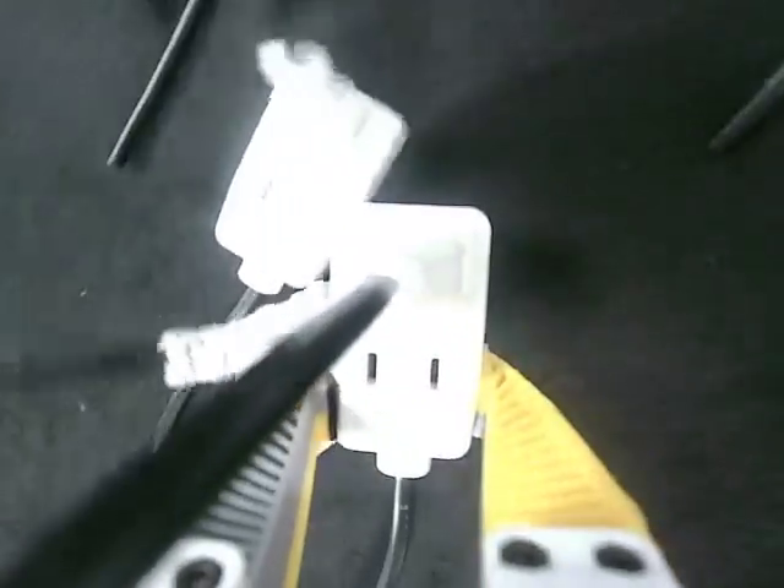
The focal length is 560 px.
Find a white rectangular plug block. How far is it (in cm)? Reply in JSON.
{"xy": [407, 379], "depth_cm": 11.6}
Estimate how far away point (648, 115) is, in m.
0.135
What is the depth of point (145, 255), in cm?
16.4
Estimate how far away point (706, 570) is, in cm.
16.1
